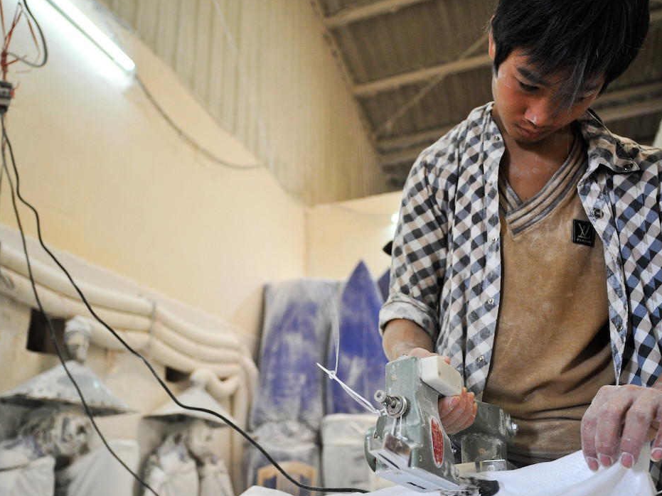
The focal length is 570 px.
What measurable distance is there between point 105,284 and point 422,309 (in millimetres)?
1524

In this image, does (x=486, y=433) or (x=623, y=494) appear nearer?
(x=623, y=494)

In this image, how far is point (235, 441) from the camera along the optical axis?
113 inches

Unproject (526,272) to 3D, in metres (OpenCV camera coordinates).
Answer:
(0.35, 0.04, 1.02)

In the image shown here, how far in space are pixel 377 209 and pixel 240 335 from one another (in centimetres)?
166

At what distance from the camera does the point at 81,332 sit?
1.88 meters

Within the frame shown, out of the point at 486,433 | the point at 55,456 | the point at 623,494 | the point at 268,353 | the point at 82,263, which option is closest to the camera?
the point at 623,494

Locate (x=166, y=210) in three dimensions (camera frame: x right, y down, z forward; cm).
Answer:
(-77, -17, 265)

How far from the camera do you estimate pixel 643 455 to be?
705mm

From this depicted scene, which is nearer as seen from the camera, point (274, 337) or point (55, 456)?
point (55, 456)

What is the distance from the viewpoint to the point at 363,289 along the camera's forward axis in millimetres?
3237

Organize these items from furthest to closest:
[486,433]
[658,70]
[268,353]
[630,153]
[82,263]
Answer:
[658,70] → [268,353] → [82,263] → [630,153] → [486,433]

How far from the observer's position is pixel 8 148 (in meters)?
1.86

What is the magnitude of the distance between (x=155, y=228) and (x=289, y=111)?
215 centimetres

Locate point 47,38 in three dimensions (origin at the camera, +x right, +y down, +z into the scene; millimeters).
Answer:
(-1066, -787, 2135)

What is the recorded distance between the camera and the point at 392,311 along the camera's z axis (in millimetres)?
1052

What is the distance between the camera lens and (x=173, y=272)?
265 centimetres

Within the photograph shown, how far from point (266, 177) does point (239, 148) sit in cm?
38

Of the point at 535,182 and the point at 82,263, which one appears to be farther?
the point at 82,263

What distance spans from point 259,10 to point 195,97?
4.46 ft

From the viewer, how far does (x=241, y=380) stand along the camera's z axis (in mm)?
2964

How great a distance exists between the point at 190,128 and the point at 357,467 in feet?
6.18

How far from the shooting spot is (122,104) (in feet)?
8.09
